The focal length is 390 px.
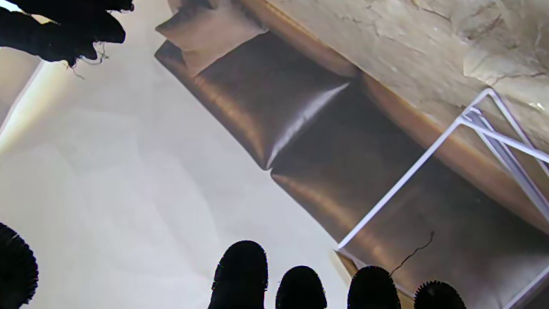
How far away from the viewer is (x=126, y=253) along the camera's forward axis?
69.7 centimetres

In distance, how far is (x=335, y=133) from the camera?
0.60 m

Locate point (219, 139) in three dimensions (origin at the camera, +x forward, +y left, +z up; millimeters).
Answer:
(692, 93, 24)

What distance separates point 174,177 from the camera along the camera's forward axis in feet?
2.32

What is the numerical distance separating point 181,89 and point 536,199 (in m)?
0.62

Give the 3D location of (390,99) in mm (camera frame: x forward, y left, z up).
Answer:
(580, -177, 82)

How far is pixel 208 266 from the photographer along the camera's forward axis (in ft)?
2.01

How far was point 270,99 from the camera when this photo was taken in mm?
676

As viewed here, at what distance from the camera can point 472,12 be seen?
0.21 meters

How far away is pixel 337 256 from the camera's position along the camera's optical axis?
0.53 metres

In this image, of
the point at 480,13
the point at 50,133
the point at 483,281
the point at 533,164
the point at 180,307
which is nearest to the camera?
the point at 480,13

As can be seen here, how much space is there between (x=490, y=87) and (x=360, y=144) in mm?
298

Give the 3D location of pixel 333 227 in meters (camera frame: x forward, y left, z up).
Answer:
(0.546, -0.087, -0.106)

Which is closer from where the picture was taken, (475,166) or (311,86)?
(475,166)

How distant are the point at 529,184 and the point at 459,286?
0.587 ft

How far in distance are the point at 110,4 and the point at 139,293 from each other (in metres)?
0.51

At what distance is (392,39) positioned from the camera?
14.80 inches

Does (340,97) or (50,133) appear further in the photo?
(50,133)

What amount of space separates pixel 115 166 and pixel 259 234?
1.164 ft

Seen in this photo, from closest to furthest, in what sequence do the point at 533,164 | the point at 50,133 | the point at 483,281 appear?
the point at 533,164 < the point at 483,281 < the point at 50,133

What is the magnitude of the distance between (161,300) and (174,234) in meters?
0.11

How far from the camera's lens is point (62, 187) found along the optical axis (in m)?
0.83

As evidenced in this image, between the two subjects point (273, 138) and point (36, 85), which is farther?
point (36, 85)
